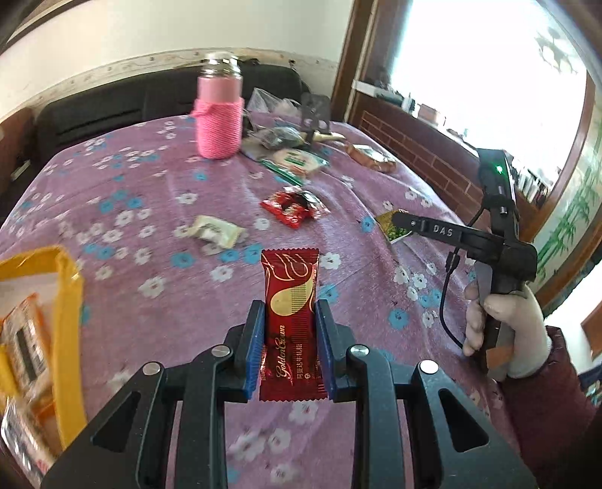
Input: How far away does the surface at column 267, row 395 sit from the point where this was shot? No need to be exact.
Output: ~9 cm
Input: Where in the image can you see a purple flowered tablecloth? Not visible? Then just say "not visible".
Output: column 150, row 211
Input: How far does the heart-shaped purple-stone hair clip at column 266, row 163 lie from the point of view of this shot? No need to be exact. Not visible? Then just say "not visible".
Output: not visible
